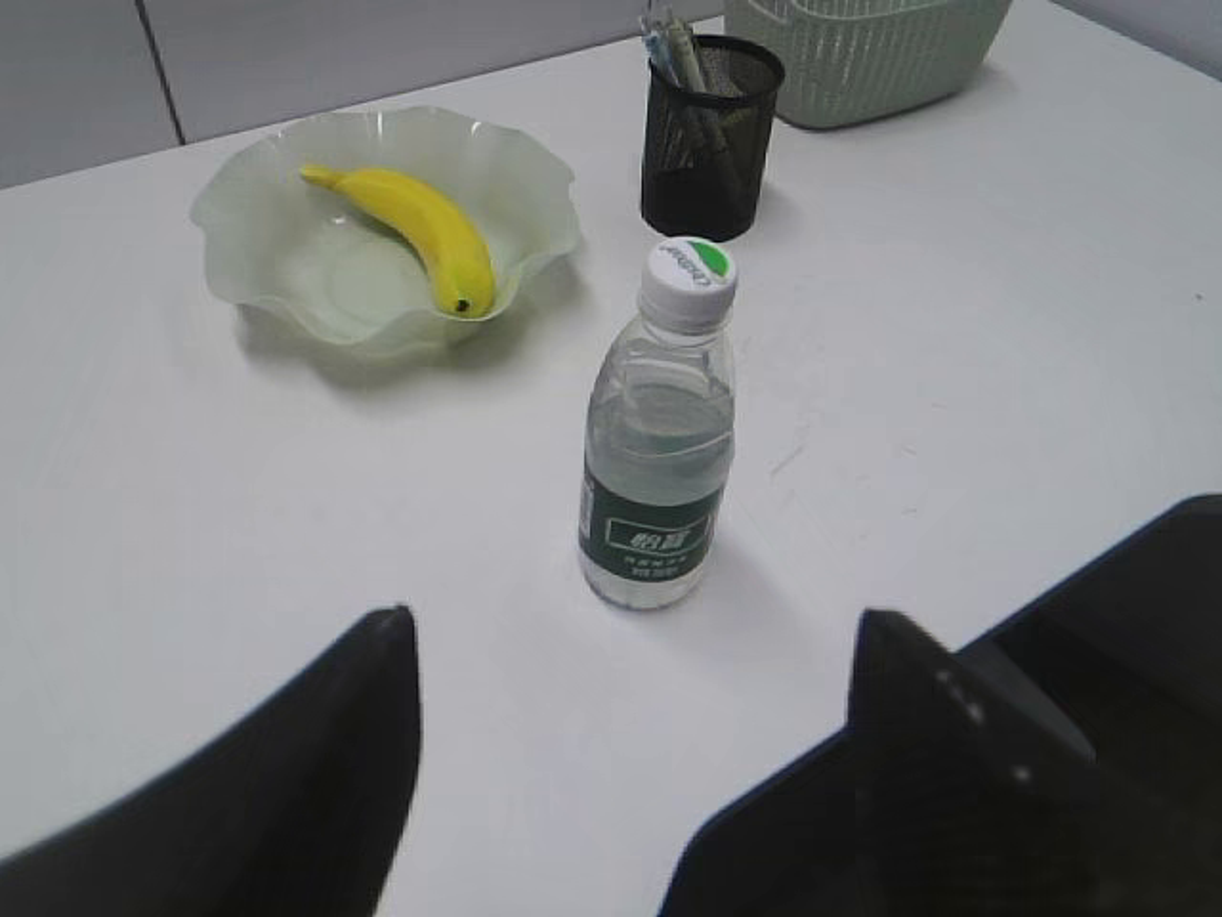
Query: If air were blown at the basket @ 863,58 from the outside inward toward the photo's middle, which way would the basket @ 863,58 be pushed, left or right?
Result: left
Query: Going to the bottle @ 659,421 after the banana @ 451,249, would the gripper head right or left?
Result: right
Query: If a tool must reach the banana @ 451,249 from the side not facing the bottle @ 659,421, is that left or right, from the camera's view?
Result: left
